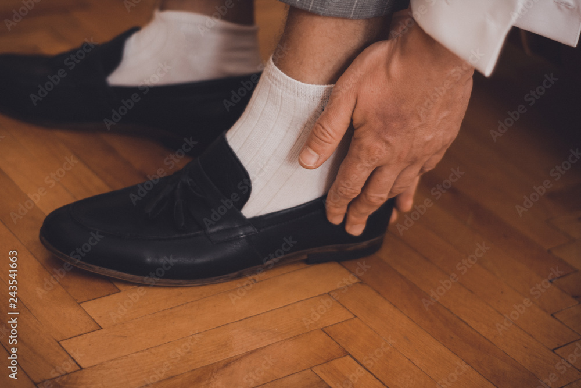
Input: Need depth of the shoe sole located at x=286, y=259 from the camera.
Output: 24.7 in
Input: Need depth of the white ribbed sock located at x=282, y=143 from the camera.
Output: 22.8 in
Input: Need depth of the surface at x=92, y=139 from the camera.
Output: 29.3 in
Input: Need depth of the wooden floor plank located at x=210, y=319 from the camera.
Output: 22.7 in
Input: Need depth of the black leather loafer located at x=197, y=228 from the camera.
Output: 23.2 in
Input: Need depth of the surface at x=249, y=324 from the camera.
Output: 22.9 in
